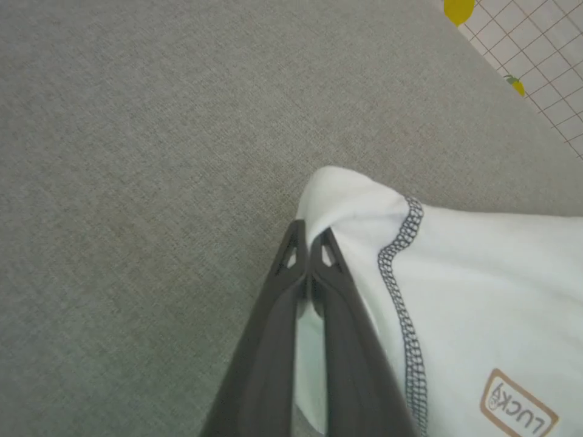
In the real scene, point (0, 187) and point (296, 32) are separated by 7.2 inches, point to point.
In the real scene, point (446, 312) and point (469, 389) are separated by 1.5 inches, point to point.
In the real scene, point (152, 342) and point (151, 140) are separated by 3.5 inches, point to point.
